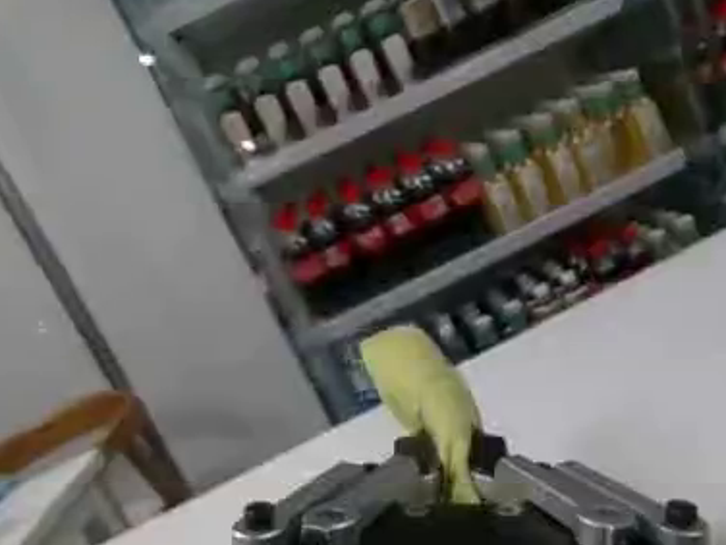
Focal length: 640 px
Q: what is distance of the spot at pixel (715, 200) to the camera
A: Estimated at 1.32 m.
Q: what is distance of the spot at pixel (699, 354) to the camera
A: Estimated at 0.44 m.
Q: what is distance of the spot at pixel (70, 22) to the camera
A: Estimated at 1.81 m.
